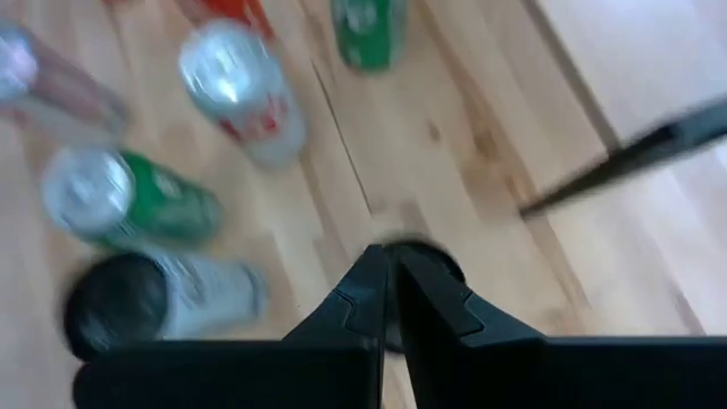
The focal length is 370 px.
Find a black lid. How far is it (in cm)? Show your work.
Pixel: (115, 312)
Edge pixels: (64, 319), (166, 286)
Span in the image = √((166 − 64)² + (319 − 286)²) = 107 px
Physical span ≈ 5.1 cm
Depth = focal length × physical span ÷ span in the image = 370 × 5.1 ÷ 107 = 17.6 cm
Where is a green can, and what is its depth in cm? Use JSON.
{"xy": [119, 200], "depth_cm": 21.9}
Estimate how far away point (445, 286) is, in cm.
7.8
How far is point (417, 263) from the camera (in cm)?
9.2
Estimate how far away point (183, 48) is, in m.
0.375
